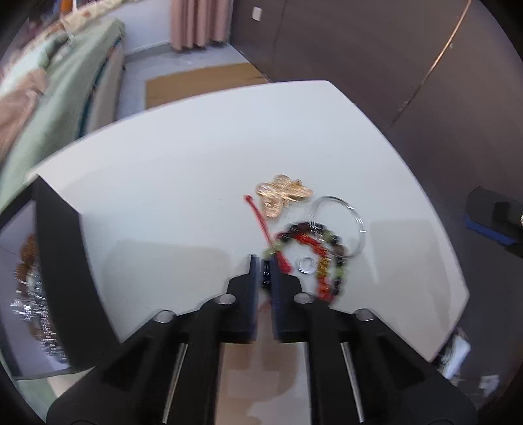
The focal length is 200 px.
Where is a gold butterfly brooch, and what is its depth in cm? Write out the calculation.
Pixel: (280, 194)
Edges: (273, 179), (289, 205)
Size in pixels = sqrt((289 - 273)^2 + (205 - 179)^2) = 31 px
True size ≈ 2.5 cm
Distance from the camera = focal length * true size / size in pixels = 200 * 2.5 / 31 = 16.1 cm
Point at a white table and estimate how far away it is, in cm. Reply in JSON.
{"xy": [179, 180], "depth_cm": 14.9}
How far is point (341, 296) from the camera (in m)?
0.131
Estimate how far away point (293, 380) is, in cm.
10.0
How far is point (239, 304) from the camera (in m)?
0.077
